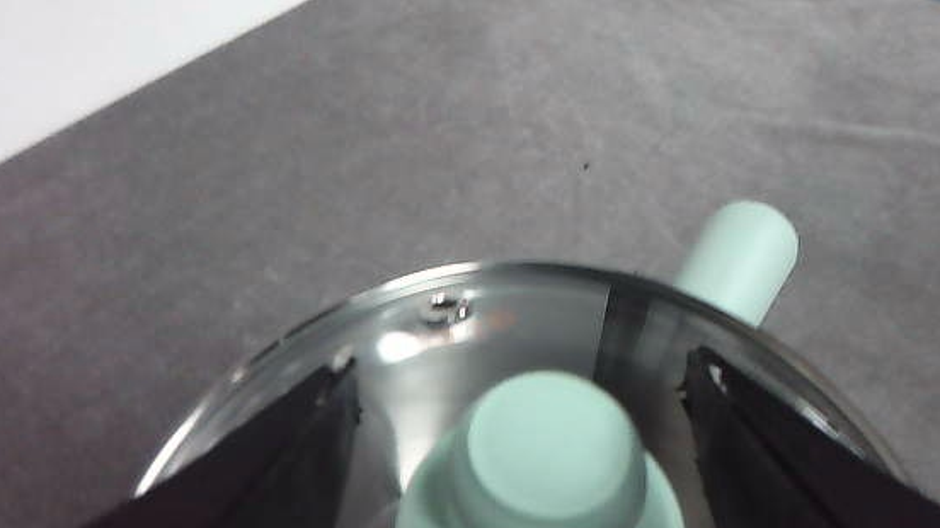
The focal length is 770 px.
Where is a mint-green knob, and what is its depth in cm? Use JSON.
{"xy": [540, 499], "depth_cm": 11.5}
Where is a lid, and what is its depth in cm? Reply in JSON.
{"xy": [438, 334], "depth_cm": 19.8}
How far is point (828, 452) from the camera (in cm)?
8.7
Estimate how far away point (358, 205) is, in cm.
44.3
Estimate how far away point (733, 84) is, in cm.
55.6
